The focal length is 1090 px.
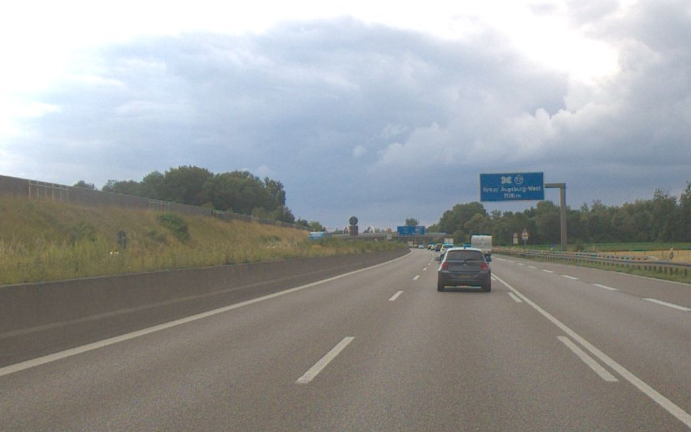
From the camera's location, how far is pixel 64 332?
17.4 metres

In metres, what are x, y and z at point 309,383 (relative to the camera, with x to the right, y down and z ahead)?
(-0.40, 1.77, 12.23)

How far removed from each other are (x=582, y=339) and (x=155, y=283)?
9.48 m

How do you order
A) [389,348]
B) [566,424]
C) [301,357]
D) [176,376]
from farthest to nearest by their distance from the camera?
[389,348]
[301,357]
[176,376]
[566,424]

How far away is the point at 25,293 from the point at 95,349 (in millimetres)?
1219

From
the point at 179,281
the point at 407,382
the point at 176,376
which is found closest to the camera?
the point at 407,382

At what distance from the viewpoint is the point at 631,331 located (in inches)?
749

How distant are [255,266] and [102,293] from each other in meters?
14.8

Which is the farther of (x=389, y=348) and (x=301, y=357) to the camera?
(x=389, y=348)

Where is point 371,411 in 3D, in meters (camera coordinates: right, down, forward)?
(0.24, 1.73, 10.14)

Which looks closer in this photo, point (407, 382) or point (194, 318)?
point (407, 382)

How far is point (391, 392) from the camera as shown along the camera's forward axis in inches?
446

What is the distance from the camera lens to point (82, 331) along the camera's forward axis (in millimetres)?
18115

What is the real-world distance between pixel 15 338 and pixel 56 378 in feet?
9.58

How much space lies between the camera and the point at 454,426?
926 cm

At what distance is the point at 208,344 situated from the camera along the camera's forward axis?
1700 centimetres

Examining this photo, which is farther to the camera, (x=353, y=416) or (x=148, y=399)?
(x=148, y=399)

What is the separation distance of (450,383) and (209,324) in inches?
394

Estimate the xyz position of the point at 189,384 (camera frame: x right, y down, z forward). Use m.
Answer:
(-1.70, 1.76, 12.27)

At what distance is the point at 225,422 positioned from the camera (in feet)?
31.4

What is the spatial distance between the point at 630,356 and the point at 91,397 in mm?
7355

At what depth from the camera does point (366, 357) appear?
15.0 meters

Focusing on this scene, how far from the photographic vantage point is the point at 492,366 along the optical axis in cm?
1377
